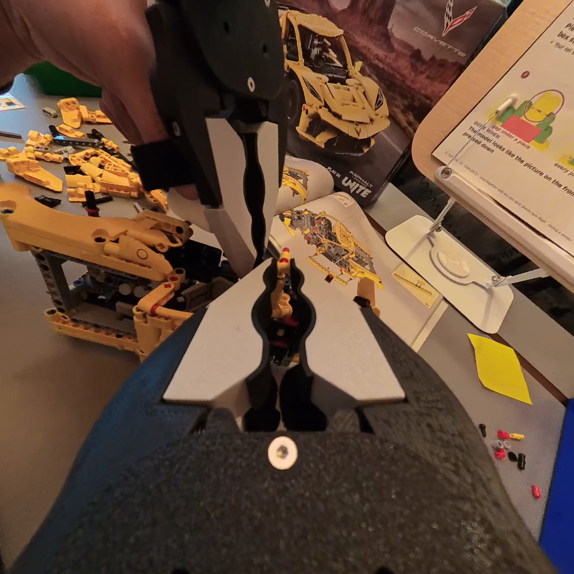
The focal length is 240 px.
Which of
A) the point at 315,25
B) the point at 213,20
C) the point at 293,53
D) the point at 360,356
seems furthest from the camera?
the point at 293,53

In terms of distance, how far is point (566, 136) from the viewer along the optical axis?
0.817 ft

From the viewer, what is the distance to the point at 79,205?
28.0 cm

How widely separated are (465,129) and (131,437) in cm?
41.6

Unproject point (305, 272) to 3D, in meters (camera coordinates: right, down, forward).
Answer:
(0.009, -0.007, 0.118)

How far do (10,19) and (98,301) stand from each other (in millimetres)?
155

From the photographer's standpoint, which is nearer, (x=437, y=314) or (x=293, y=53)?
(x=437, y=314)

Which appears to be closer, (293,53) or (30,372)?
(30,372)

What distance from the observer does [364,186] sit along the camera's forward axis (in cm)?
43.0

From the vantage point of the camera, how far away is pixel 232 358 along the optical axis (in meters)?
0.075

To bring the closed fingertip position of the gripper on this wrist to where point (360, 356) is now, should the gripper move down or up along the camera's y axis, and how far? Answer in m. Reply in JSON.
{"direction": "down", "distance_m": 0.037}

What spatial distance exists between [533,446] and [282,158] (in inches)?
16.26

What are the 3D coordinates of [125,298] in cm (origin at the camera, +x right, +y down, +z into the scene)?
(-11.1, 0.8, 16.5)

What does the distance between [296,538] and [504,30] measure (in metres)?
0.461

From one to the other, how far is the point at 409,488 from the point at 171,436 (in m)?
0.051

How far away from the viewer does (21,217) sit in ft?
0.403

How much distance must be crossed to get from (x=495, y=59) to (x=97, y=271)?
450 mm

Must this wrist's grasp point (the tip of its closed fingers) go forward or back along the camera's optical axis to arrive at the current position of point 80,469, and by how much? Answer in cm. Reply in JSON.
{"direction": "back", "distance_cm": 10.2}

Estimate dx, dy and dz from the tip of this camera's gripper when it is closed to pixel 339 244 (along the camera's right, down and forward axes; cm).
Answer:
(7.8, -4.7, 20.3)

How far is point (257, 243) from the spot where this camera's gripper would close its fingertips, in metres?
0.034

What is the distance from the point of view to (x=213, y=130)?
0.115m

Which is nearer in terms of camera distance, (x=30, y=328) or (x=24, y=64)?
(x=24, y=64)

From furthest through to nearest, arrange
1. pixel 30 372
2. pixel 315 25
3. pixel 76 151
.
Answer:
pixel 315 25 > pixel 76 151 > pixel 30 372

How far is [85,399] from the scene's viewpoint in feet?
0.610

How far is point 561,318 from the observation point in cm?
168.5

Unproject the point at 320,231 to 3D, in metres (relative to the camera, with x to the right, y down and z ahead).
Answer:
(0.048, -0.080, 0.345)

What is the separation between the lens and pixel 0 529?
0.466 ft
